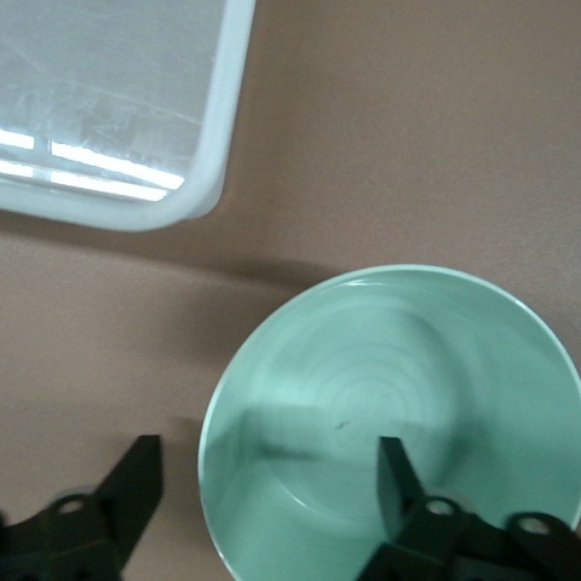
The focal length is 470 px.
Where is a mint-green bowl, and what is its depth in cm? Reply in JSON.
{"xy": [427, 356], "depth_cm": 17.9}
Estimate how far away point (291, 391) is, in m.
0.176
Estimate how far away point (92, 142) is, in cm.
16.4
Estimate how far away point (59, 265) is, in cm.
16.6
